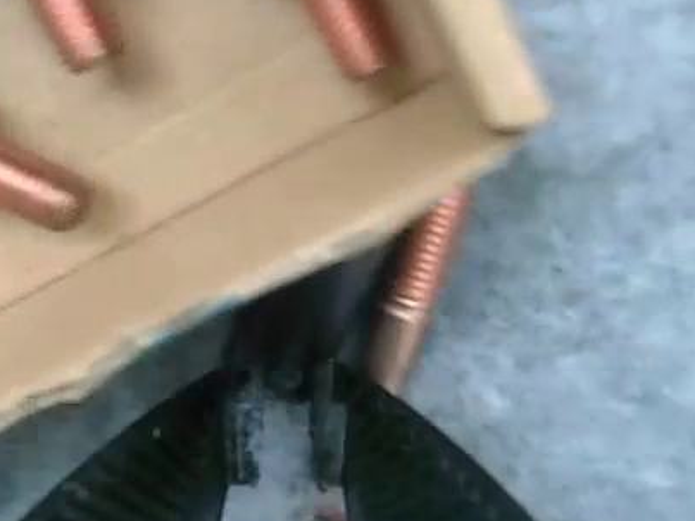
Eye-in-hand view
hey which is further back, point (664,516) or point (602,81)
Depth comparison of point (664,516) and point (602,81): the farther is point (664,516).
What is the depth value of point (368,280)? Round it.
Point (368,280) appears at a camera distance of 12 centimeters.
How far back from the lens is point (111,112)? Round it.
In this image, the depth of point (111,112) is roughly 11 centimeters.
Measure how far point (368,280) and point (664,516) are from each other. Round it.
The estimated distance from point (664,516) to point (368,280) is 7 centimeters.
